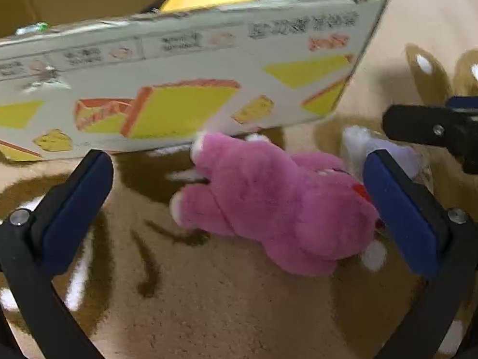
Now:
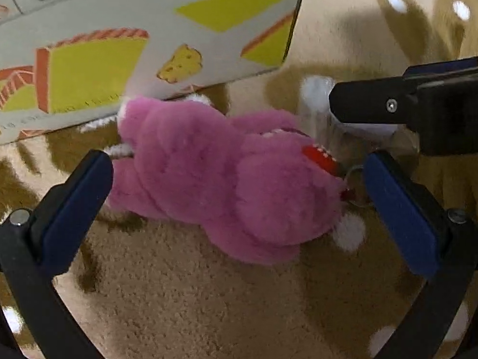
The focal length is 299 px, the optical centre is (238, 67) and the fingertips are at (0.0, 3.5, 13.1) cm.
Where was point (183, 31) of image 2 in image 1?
[265, 85]
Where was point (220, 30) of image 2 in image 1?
[292, 86]
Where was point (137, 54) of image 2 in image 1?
[224, 100]
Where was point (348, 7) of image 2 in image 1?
[383, 66]
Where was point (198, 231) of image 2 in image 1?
[256, 247]
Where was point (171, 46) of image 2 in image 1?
[252, 96]
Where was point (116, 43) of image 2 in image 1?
[211, 90]
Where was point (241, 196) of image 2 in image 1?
[303, 219]
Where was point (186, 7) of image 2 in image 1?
[271, 67]
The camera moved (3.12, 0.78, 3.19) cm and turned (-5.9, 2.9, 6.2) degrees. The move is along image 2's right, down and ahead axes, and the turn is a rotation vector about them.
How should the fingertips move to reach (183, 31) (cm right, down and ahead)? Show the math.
Match in image 1: (265, 85)
Lens distortion: small
With the camera's turn undone = (265, 85) rotated by (5.9, -2.9, -6.2) degrees = (250, 52)
Disparity in x = 250 - 183 = 67 px
Pixels from centre = 250 - 238 = 12 px
Depth = (focal length * move right - pixels from centre * move ahead) / disparity = (299 * 3.12 - 12 * 3.19) / 67 = (932.88 - 38.28) / 67 = 894.6 / 67 = 13.4 cm
Right of the camera = (x - centre x) * depth / focal length = (183 - 238) * 13.4 / 299 = -2.5 cm
Down from the camera = (y - centre y) * depth / focal length = (31 - 67) * 13.4 / 299 = -1.6 cm
From the fingertips = (right, down, depth) - fingertips = (-2.5, -1.6, 13.4) - (0.0, 3.5, 13.1) = (-2.5, -5.1, 0.3) cm
If I closed now, would that point be between the fingertips? no
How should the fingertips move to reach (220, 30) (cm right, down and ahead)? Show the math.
Match in image 1: (292, 86)
Lens distortion: small
With the camera's turn undone = (292, 86) rotated by (5.9, -2.9, -6.2) degrees = (277, 50)
Disparity in x = 277 - 220 = 57 px
Pixels from centre = 277 - 238 = 39 px
Depth = (focal length * move right - pixels from centre * move ahead) / disparity = (299 * 3.12 - 39 * 3.19) / 57 = (932.88 - 124.41) / 57 = 808.47 / 57 = 14.2 cm
Right of the camera = (x - centre x) * depth / focal length = (220 - 238) * 14.2 / 299 = -0.9 cm
Down from the camera = (y - centre y) * depth / focal length = (30 - 67) * 14.2 / 299 = -1.8 cm
From the fingertips = (right, down, depth) - fingertips = (-0.9, -1.8, 14.2) - (0.0, 3.5, 13.1) = (-0.9, -5.3, 1.1) cm
If I closed now, would that point be between the fingertips? no
